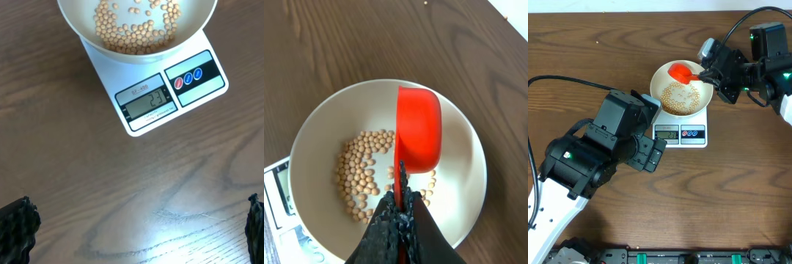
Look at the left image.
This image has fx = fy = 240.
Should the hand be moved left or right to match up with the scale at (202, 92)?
Right, as far as I can tell.
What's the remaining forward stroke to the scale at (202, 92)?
The scale at (202, 92): 23.7 cm.
